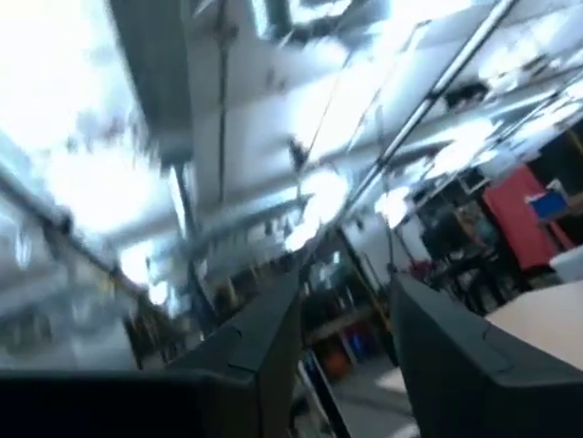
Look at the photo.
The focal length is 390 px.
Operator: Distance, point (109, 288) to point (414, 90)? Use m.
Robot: 4.20
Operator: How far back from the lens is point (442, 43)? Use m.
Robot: 3.70
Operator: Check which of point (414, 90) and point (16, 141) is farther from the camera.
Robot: point (414, 90)
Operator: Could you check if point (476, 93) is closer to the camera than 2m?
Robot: nope
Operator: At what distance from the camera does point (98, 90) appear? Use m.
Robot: 2.80
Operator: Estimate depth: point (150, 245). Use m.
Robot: 4.81
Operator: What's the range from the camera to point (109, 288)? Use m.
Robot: 4.77
